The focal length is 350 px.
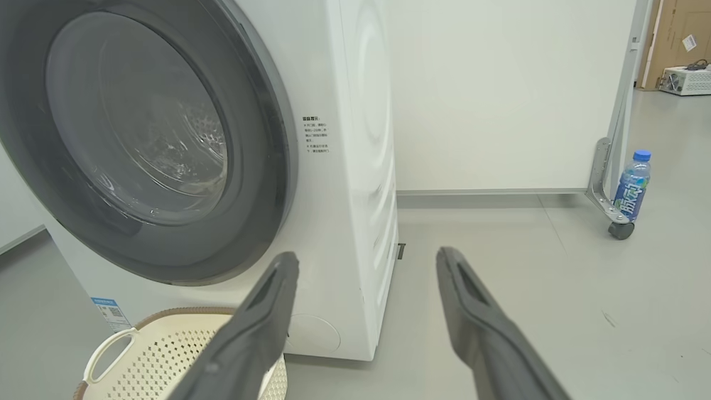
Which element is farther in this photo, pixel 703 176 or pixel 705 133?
pixel 705 133

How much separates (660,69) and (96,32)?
123.25 inches

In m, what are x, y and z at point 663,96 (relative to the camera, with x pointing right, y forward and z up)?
(2.015, 2.207, 0.677)

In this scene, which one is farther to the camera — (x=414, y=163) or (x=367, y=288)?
(x=414, y=163)

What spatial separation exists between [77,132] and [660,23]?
10.209 feet

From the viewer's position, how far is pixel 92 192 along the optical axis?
1.850ft

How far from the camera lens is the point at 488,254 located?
2.975 ft

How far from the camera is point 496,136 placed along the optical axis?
3.357 feet

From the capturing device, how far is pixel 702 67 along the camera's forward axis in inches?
85.94

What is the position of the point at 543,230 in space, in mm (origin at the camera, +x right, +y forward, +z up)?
(534, 980, -87)

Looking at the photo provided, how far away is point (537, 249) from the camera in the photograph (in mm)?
908

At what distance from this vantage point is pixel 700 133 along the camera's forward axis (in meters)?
1.544

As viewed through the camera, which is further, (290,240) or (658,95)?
(658,95)

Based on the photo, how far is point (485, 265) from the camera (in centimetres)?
86.8

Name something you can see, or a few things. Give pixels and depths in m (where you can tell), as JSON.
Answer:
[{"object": "cardboard box", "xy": [687, 32], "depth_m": 2.194}, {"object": "blue-capped water bottle", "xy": [630, 187]}]

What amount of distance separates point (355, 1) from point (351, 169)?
21.4 centimetres

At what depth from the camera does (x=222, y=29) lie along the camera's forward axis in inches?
14.54

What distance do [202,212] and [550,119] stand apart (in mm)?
929
